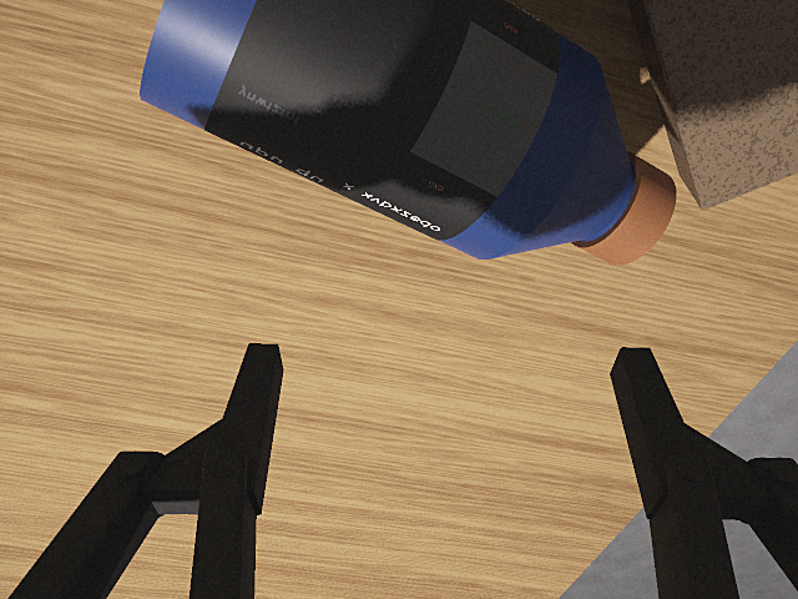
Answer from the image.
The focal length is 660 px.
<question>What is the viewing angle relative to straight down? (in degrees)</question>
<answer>41°</answer>
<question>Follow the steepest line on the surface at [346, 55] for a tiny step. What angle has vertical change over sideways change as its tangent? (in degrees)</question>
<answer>20°</answer>
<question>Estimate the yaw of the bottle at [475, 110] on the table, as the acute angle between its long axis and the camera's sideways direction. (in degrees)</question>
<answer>30°</answer>
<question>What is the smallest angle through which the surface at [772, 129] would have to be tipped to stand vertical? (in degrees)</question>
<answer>90°</answer>
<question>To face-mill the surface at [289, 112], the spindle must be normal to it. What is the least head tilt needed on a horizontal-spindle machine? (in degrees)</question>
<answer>80°</answer>
